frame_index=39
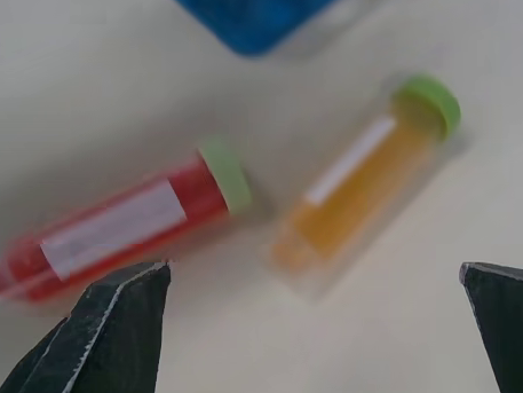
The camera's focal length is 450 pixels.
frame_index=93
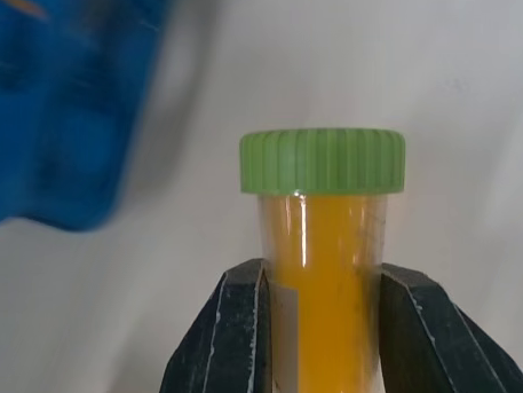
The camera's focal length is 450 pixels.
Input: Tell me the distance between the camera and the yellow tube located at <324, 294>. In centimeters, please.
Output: About 8.4cm from the camera.
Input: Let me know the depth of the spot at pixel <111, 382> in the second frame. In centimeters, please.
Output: It's about 16.5cm away.
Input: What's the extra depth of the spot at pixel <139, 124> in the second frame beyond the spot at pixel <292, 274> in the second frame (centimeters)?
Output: My estimate is 8.1cm.
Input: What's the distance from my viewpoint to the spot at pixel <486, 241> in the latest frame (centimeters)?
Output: The spot at pixel <486, 241> in the latest frame sits about 13.1cm away.
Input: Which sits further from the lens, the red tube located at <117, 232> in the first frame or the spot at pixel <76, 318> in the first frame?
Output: The farther one is the red tube located at <117, 232> in the first frame.
